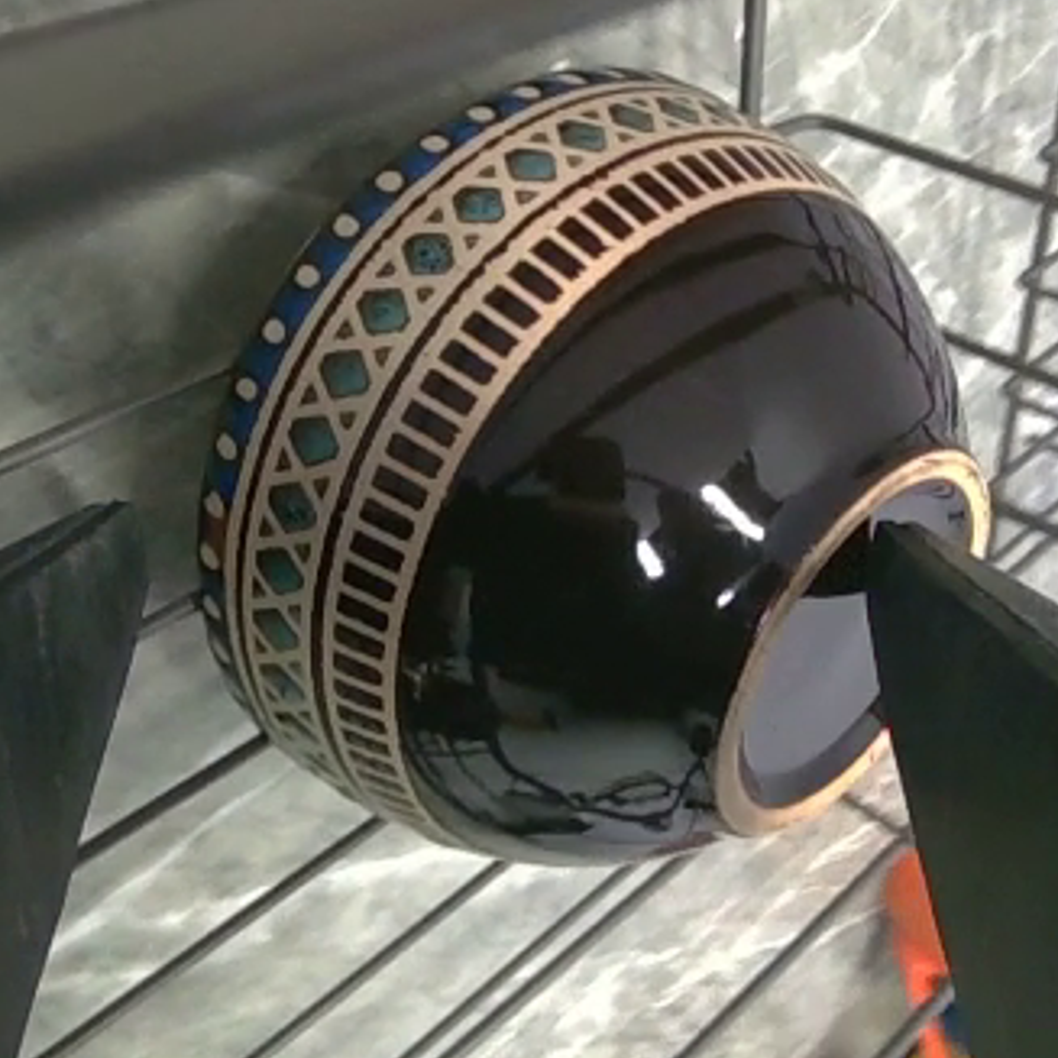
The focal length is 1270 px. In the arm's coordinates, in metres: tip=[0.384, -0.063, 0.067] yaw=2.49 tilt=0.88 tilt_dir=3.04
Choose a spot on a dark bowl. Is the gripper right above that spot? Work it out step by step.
Dark bowl: pixel (590, 396)
Going straight down, the gripper lands at: (501, 540)
Gap right in the picture ≈ 0.004 m
Gap up in the picture ≈ 0.022 m
Picture right, in the arm's axes = (cos(yaw), sin(yaw)) = (cos(2.49), sin(2.49)) = (-0.795, 0.606)
Picture up, in the arm's axes = (-sin(yaw), cos(yaw)) = (-0.606, -0.795)
Move = gap right · picture right + gap up · picture up = 0.004 · (-0.795, 0.606) + 0.022 · (-0.606, -0.795) = (-0.017, -0.015) m
Goal = tip + move = (0.384, -0.063) + (-0.017, -0.015) = (0.367, -0.078) m
Length of the move = √((-0.017)² + (-0.015)²) = 0.023 m
Lined up (within 0.02 m)? 0.023 ≥ 0.02, so no
